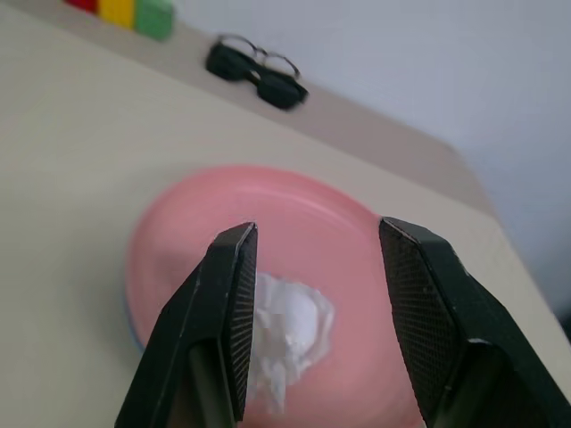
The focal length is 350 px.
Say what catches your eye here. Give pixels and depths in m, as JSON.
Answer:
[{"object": "small crumpled white wad", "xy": [285, 333], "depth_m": 0.187}]

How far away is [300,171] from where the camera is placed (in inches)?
13.85

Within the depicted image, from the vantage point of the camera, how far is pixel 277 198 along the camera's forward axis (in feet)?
0.883

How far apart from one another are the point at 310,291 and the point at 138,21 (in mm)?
445

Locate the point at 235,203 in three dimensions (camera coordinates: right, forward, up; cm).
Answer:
(-3.4, 24.8, 0.7)

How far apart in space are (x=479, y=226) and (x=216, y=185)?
1.080 feet

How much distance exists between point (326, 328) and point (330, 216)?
99mm

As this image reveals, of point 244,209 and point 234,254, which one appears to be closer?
point 234,254

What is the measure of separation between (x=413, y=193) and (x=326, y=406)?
0.999 feet

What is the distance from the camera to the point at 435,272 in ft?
0.221

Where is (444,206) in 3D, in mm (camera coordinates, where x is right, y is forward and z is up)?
(192, 420, 9)

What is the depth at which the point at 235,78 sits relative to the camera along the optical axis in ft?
1.530

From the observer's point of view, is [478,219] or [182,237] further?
[478,219]

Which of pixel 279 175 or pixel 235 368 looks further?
pixel 279 175

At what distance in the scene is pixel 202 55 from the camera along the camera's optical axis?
1.652 ft

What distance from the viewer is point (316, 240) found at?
0.839 feet

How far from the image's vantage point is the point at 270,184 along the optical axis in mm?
273

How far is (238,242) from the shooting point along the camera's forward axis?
0.264 ft
